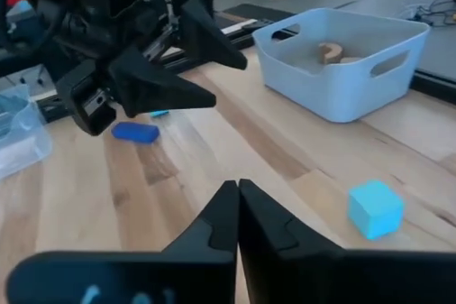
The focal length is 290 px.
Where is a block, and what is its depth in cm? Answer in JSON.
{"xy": [376, 204], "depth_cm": 22.2}
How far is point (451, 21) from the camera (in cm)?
250.2
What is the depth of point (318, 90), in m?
0.352
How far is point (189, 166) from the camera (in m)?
0.353
